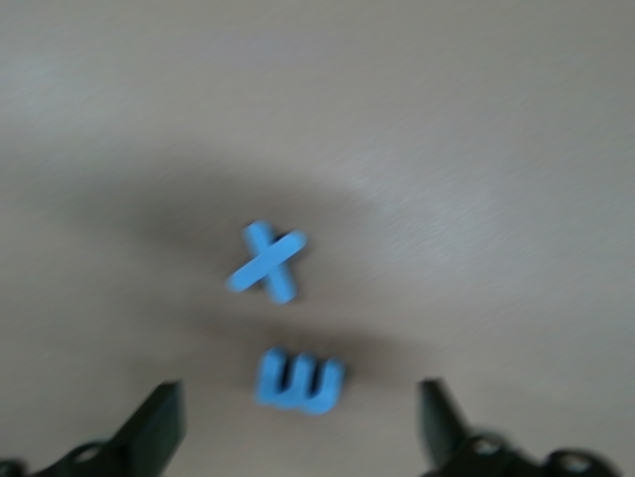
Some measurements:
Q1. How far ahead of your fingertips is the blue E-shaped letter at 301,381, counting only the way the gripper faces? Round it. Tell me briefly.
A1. Close to 2 cm.

